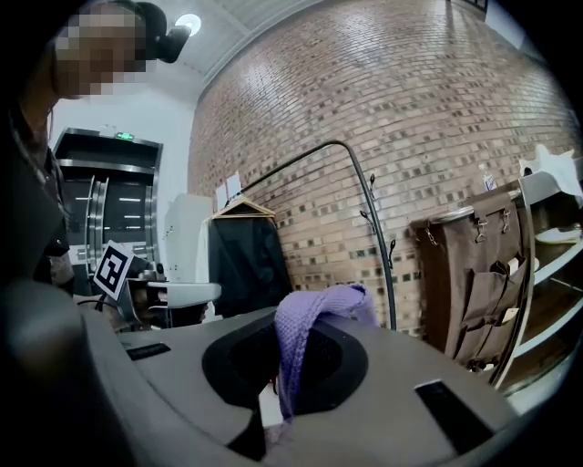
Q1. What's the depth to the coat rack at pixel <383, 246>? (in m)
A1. About 0.497m.

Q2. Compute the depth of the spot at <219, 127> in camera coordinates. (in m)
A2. It's roughly 1.595m from the lens.

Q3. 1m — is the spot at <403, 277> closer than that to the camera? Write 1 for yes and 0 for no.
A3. 1

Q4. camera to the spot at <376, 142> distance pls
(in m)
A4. 0.672m.

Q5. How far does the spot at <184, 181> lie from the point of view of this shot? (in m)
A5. The spot at <184, 181> sits about 2.175m away.

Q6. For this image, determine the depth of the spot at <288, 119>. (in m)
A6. It's roughly 0.990m from the lens.

